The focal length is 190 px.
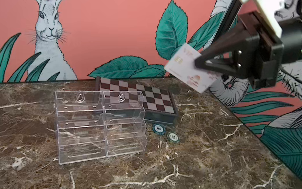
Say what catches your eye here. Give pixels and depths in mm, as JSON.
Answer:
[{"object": "checkered box", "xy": [160, 101], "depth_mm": 603}]

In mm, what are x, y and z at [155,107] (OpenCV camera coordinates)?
(14, 37, 572)

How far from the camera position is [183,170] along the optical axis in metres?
0.47

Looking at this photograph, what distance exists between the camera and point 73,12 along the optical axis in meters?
0.54

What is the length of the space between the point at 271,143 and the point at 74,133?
702 mm

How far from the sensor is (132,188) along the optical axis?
393 mm

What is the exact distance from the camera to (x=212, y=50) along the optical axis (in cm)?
29.4

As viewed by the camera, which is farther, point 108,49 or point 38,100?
point 108,49

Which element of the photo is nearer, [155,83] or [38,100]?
[38,100]

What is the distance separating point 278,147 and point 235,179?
321mm

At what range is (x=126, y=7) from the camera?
1.991 feet

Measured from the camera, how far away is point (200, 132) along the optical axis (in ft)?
2.00

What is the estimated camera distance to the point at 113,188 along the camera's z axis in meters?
0.38

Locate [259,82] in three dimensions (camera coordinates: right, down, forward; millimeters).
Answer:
(150, -14, 273)

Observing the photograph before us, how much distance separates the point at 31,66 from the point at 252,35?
0.55 meters

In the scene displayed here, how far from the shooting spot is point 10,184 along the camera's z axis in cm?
32.8

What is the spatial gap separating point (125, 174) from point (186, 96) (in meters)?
0.42

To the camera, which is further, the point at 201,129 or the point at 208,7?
the point at 208,7
